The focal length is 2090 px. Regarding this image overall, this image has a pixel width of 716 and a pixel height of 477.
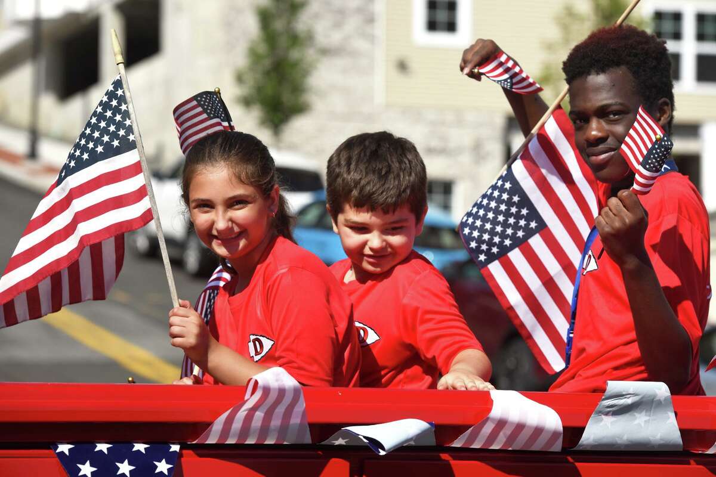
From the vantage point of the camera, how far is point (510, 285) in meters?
7.67

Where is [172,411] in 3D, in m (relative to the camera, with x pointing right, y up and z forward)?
(-0.39, -0.37, 4.41)

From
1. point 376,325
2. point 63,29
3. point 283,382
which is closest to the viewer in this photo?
point 283,382

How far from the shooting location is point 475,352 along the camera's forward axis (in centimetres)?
618

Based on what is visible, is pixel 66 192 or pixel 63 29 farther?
pixel 63 29

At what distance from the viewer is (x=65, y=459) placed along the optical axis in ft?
14.3

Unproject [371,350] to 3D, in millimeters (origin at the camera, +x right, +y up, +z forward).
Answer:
(42, -353, 6594)

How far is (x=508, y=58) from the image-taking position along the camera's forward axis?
25.1ft

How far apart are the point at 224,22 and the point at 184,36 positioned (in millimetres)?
2181

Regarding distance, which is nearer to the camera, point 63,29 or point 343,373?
point 343,373

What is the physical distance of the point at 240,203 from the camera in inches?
241

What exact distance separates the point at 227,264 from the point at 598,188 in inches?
51.9

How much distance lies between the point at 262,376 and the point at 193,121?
2.92m

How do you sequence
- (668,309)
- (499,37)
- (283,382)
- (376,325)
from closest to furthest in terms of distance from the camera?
(283,382) → (668,309) → (376,325) → (499,37)

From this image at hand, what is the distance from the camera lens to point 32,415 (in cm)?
429

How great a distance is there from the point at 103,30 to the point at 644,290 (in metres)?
54.6

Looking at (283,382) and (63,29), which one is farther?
(63,29)

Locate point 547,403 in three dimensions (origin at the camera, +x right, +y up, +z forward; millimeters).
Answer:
(435, -379, 4801)

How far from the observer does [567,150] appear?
7887 mm

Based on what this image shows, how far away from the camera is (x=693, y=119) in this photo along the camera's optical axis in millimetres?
47437

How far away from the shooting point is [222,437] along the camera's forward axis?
4508mm

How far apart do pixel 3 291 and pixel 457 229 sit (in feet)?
8.00

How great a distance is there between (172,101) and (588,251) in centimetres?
4404
